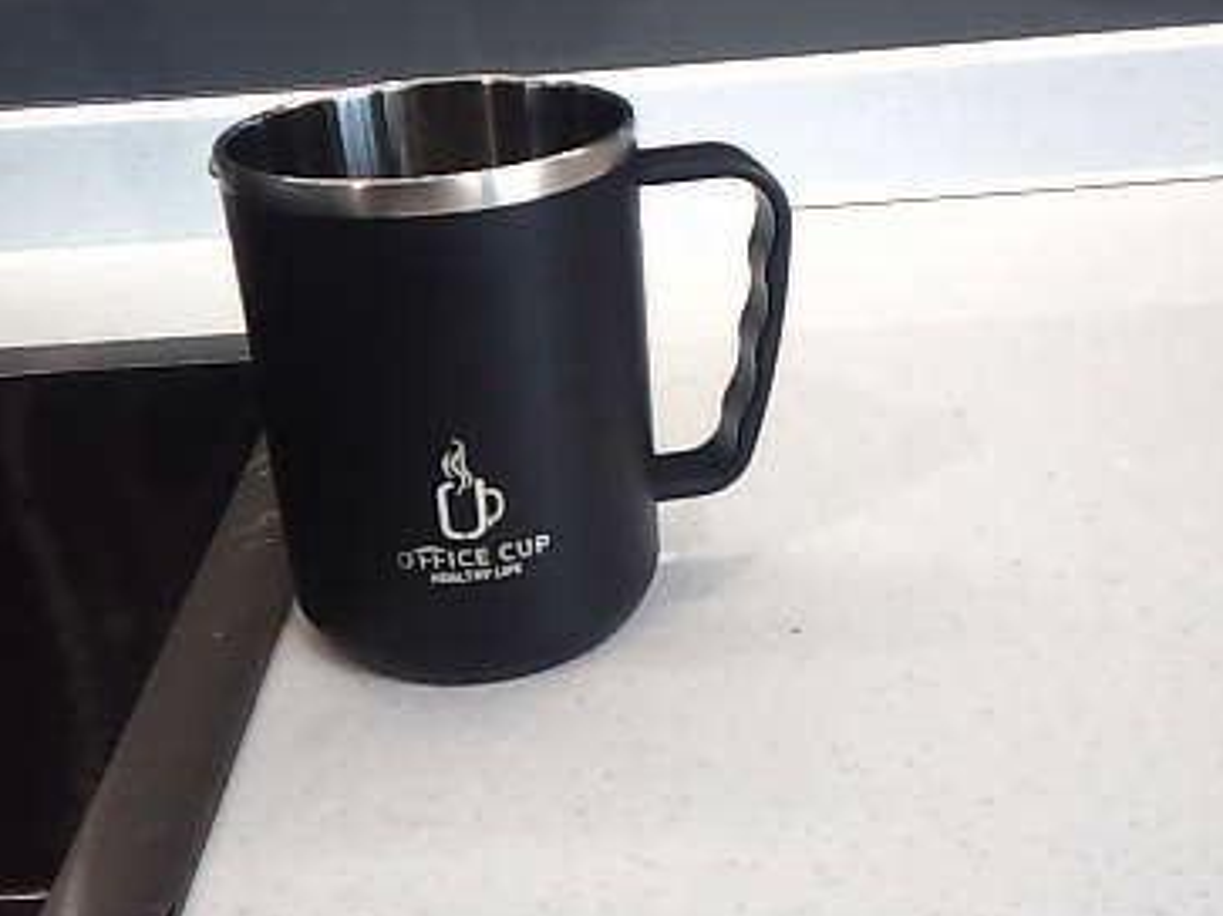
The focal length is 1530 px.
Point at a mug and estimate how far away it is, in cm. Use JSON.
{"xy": [436, 234], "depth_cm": 27.5}
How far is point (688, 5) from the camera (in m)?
0.586
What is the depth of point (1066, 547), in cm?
35.8
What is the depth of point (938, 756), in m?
0.291
